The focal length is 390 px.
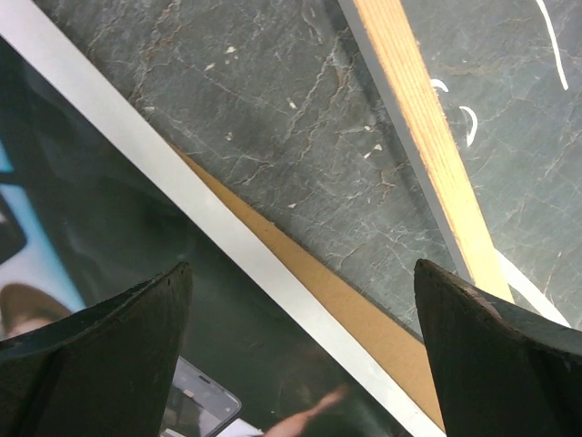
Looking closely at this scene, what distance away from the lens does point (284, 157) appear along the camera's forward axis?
175 mm

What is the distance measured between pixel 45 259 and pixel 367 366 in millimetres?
171

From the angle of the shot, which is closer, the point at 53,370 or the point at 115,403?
the point at 53,370

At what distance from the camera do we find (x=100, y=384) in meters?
0.084

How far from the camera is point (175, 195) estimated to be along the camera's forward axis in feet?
0.567

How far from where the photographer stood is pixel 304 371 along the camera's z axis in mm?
218

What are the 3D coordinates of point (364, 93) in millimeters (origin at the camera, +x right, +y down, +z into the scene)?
(32, -54, 167)

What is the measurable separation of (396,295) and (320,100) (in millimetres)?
110

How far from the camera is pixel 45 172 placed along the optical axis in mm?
164

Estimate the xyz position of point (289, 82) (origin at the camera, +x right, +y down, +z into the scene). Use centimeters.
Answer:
(0.0, -5.6, 16.3)

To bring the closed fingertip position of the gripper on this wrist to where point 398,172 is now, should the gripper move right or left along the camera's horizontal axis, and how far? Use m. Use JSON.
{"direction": "right", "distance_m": 0.047}

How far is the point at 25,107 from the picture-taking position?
0.505 ft

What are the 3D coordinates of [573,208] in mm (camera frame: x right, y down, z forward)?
(148, -5, 199)

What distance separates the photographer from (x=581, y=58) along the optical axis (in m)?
0.170

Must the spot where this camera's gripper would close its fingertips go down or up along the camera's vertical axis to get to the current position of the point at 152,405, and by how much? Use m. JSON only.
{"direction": "down", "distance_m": 0.034}

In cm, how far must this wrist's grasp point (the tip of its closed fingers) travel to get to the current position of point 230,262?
5.1

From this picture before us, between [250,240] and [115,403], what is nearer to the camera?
[115,403]

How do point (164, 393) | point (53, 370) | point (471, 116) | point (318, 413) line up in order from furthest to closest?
point (318, 413) > point (471, 116) > point (164, 393) > point (53, 370)

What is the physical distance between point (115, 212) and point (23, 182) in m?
0.037

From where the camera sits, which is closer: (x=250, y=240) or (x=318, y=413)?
(x=250, y=240)

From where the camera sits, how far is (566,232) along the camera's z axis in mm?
205

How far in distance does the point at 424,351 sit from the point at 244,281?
113mm

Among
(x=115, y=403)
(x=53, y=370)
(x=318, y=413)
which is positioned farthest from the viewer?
(x=318, y=413)

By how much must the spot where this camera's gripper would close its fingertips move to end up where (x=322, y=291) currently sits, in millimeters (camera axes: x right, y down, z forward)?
(12, 18, 51)

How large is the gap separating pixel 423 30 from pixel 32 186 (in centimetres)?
17.4

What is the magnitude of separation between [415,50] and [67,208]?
160 millimetres

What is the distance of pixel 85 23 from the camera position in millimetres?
148
